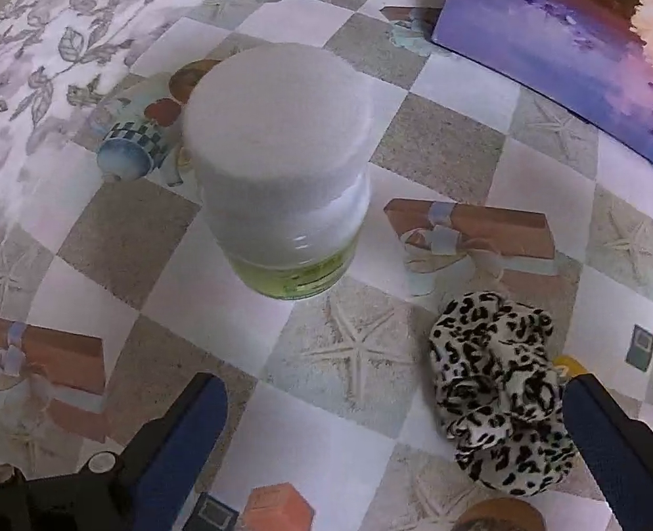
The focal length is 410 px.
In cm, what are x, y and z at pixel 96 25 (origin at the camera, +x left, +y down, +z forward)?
(20.2, -19.4, 25.4)

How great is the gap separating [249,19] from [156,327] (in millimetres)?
219

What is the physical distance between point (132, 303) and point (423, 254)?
0.146 meters

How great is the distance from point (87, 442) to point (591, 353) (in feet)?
0.860

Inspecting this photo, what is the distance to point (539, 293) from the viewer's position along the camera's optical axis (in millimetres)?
188

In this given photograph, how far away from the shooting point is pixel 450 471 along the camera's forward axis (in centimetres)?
15.9

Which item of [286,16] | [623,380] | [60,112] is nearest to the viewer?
[623,380]

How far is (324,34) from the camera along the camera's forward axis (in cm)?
24.7

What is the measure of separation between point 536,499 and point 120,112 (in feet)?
1.053

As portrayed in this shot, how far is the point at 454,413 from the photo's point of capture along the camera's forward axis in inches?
5.92

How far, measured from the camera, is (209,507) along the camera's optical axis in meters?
0.152

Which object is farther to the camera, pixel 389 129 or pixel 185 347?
pixel 389 129

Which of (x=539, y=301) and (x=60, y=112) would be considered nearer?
(x=539, y=301)

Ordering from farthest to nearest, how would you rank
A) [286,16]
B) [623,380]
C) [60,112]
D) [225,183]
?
[286,16], [60,112], [623,380], [225,183]

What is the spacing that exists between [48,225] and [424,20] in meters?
0.291

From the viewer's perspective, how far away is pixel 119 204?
200mm

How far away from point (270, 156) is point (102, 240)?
0.485 feet

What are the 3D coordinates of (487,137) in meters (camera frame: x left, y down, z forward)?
(-0.095, -0.078, 0.220)

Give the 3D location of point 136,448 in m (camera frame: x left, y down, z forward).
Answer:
(0.044, 0.040, 0.077)

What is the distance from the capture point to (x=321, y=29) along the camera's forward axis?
24.8cm

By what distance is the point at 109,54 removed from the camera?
24.0 centimetres

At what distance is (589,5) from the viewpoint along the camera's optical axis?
171 millimetres

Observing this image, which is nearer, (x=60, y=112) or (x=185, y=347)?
(x=185, y=347)
